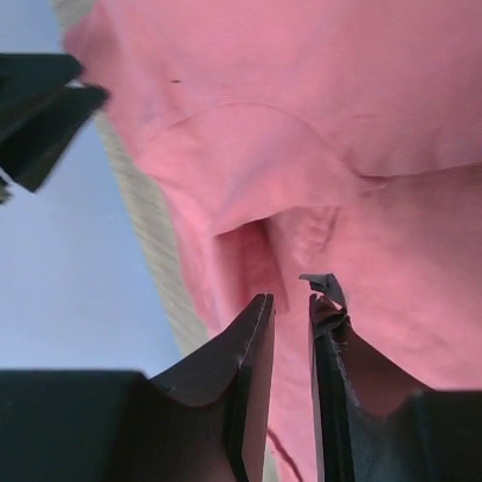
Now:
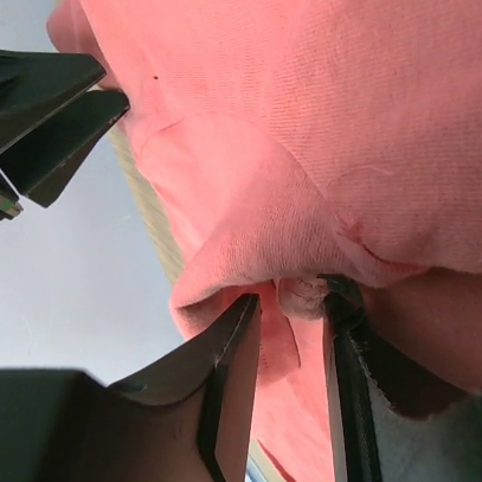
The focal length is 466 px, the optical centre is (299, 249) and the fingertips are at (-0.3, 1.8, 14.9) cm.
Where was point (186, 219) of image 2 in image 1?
[189, 198]
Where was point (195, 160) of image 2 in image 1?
[206, 145]
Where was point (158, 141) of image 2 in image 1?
[168, 134]
